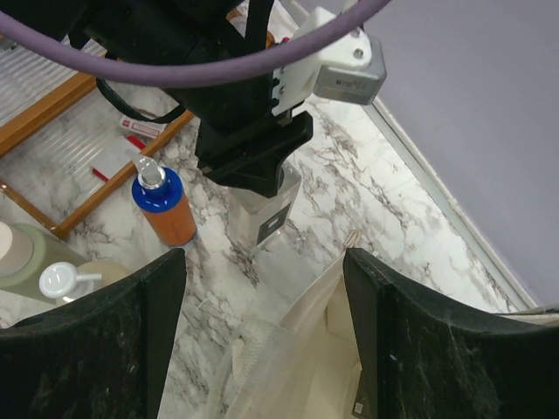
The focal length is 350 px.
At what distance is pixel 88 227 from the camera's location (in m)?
0.492

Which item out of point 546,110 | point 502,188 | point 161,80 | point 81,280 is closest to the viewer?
point 161,80

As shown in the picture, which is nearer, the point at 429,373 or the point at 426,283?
the point at 429,373

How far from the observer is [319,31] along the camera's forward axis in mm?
127

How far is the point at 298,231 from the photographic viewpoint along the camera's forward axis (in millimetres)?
523

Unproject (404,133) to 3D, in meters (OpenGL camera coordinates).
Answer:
(0.223, 0.141, -0.620)

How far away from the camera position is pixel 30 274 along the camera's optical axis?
345 millimetres

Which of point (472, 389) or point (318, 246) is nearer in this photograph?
point (472, 389)

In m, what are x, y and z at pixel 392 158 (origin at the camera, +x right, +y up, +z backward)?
(0.193, 0.091, -0.596)

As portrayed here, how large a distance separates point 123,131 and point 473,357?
600 mm

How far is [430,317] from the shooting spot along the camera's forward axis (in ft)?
0.240

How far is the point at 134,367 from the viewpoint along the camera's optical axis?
0.307ft

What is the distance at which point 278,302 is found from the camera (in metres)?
0.478

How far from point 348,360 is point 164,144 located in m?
0.424

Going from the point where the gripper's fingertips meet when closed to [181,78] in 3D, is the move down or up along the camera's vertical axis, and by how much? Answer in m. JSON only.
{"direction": "up", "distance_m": 0.069}

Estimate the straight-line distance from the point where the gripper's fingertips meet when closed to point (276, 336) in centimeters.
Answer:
6.8

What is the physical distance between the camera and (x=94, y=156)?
537 millimetres

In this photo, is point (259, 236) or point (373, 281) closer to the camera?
point (373, 281)

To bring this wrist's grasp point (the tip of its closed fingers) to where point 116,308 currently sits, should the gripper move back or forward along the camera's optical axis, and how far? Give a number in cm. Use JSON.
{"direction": "back", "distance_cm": 6.5}

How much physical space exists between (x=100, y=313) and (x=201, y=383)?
0.403m

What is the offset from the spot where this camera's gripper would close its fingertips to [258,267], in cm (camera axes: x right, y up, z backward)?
(-2.6, -6.3, -34.6)

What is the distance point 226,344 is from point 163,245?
0.164 metres

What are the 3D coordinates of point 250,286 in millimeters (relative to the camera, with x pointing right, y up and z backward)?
(-43, -106, -483)

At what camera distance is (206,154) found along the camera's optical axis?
27.5 centimetres

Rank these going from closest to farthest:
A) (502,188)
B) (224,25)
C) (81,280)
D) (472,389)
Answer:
(472,389) < (224,25) < (81,280) < (502,188)

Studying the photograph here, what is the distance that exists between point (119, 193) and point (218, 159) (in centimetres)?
31.1

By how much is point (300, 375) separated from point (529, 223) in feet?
1.252
